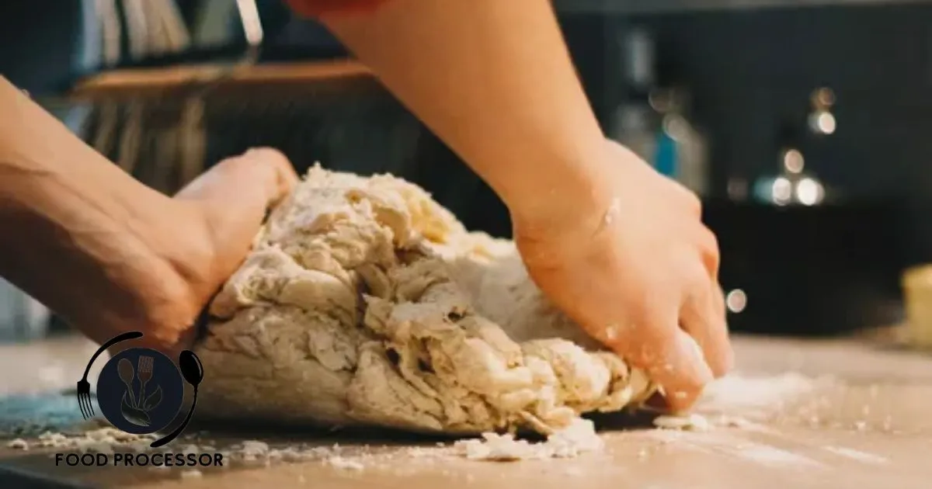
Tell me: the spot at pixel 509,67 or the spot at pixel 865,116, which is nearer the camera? The spot at pixel 509,67 is nearer.
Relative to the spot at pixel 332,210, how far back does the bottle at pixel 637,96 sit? Looks like 120 centimeters.
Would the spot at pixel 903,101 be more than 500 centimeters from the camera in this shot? No.
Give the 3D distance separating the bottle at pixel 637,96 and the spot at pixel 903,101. approx 43 centimeters
